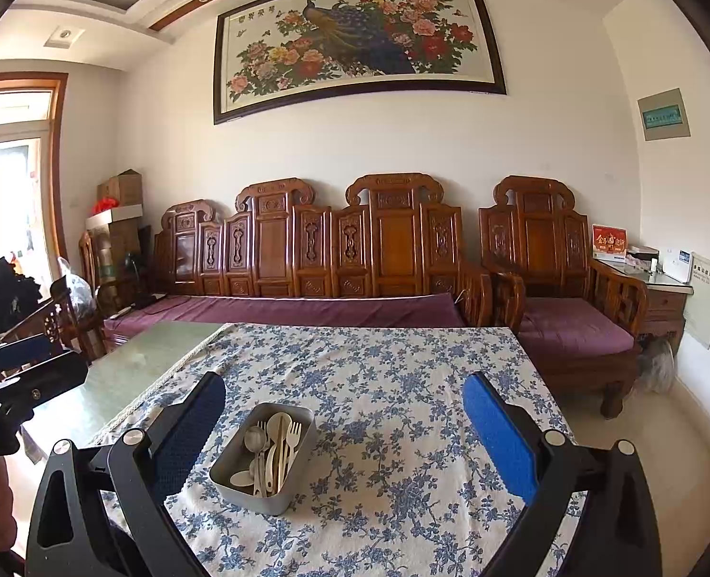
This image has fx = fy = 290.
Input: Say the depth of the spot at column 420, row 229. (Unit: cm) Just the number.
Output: 150
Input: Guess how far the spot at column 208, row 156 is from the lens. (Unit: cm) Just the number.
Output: 167
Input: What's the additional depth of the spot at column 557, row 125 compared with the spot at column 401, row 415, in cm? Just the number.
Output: 68
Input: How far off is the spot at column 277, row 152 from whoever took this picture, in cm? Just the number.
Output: 159
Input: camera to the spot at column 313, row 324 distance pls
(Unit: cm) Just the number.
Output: 126
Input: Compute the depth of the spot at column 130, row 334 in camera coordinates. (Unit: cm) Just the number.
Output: 130
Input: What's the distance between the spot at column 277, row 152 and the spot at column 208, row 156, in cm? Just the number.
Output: 54
